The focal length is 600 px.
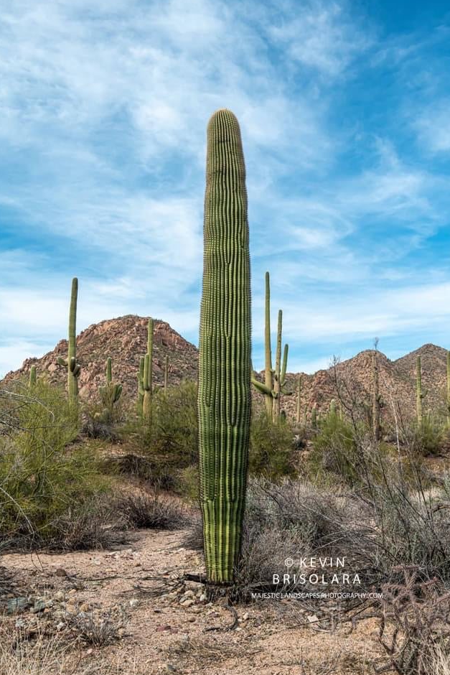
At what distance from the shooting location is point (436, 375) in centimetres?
4192

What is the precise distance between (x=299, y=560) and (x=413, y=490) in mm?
1763

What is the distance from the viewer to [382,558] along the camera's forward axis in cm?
566

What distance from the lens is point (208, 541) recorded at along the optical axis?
6323mm

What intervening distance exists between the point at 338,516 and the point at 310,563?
2.49 ft

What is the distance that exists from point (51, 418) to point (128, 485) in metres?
5.88

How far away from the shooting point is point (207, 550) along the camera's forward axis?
6327 millimetres

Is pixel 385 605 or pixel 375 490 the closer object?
pixel 385 605

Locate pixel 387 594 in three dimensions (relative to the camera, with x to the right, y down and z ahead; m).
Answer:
(1.10, 1.74, 4.05)

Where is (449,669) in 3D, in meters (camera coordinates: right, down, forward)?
(1.36, 2.00, 3.61)

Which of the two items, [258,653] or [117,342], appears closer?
[258,653]

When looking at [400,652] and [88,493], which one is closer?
[400,652]

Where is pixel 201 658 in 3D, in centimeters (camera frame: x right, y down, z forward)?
(-18, 249, 464)

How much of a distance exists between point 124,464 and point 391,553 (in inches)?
461

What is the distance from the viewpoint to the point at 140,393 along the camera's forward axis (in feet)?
70.2

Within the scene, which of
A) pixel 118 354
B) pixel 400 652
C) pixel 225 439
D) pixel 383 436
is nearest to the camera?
pixel 400 652

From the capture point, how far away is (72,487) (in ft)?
31.4

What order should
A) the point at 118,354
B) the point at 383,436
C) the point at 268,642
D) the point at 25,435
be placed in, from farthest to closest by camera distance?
the point at 118,354, the point at 383,436, the point at 25,435, the point at 268,642

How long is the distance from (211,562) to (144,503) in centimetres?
546

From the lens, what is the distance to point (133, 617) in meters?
5.58

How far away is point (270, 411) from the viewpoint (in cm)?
1789

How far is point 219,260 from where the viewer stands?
6787 mm

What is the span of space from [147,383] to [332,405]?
730 cm
